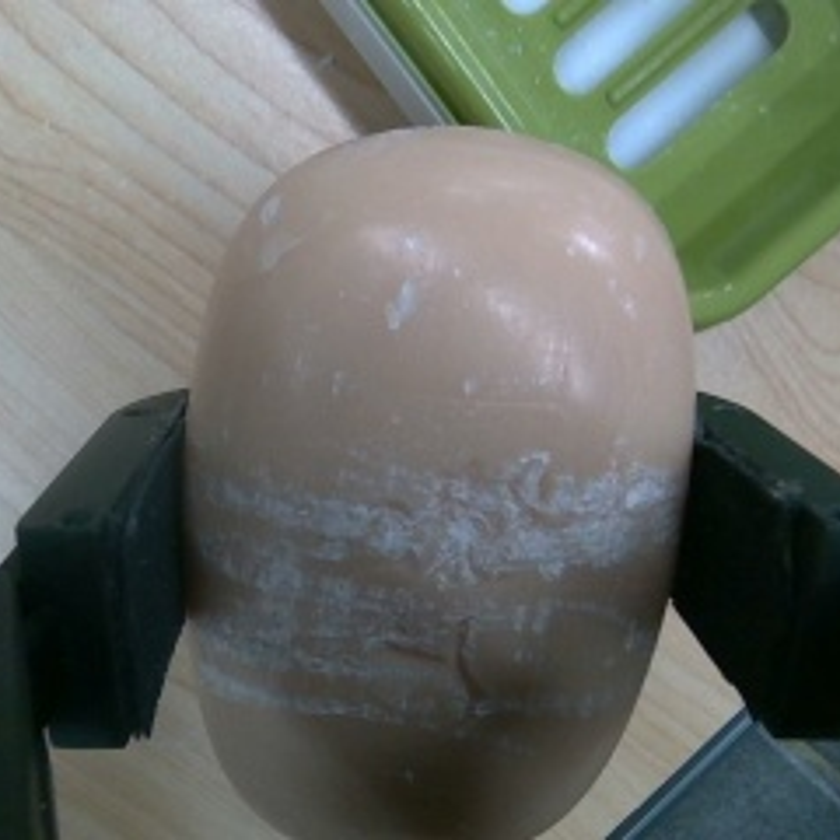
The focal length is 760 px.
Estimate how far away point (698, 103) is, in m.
0.14
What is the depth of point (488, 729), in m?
0.08
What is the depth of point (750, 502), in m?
0.07
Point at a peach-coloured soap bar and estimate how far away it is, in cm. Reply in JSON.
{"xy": [446, 393], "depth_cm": 6.9}
